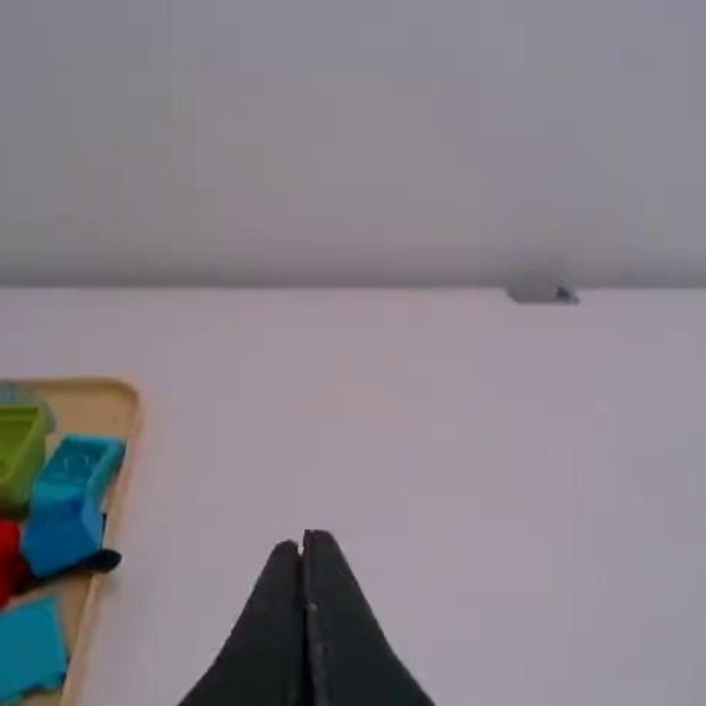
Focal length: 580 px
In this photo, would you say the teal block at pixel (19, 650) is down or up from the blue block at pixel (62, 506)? Down.
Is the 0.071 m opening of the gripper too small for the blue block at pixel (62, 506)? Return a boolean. False
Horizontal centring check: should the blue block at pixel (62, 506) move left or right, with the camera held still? Right.
